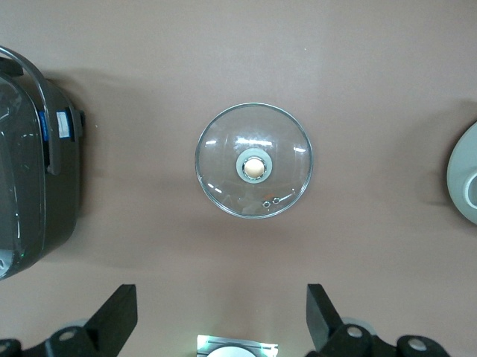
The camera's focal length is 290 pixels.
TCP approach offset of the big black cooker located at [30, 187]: 281 mm
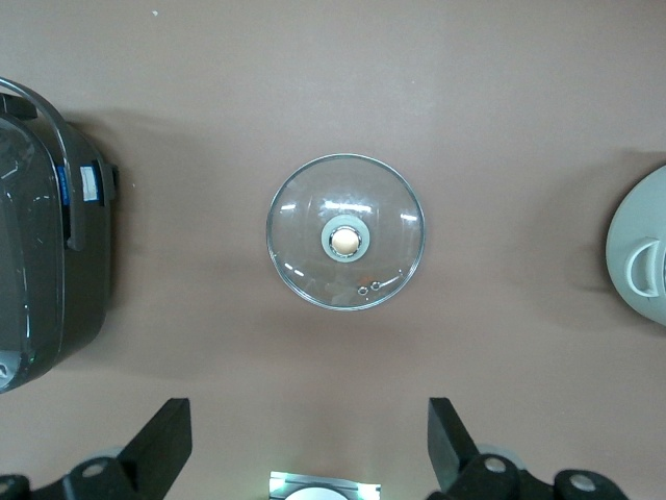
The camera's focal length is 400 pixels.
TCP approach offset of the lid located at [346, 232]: 411 mm
